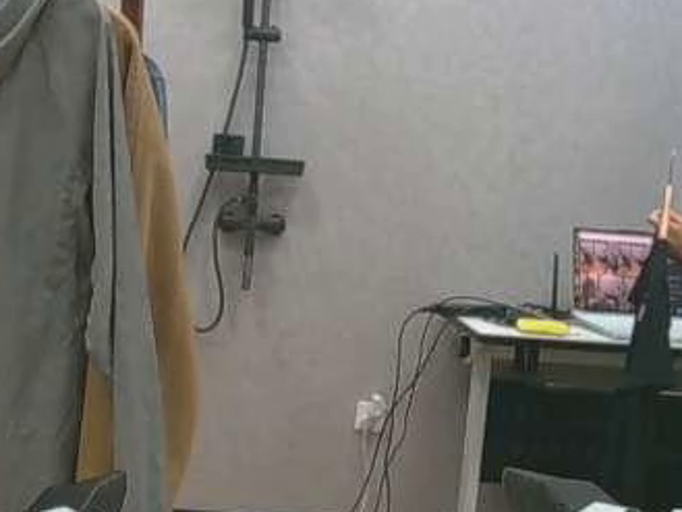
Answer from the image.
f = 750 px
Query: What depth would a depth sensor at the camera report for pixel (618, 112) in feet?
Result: Roughly 7.5ft from the viewpoint.
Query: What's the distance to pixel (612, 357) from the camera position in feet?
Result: 6.3ft, roughly.
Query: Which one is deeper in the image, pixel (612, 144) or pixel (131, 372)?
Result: My answer is pixel (612, 144).
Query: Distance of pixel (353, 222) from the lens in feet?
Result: I'd estimate 7.3ft.
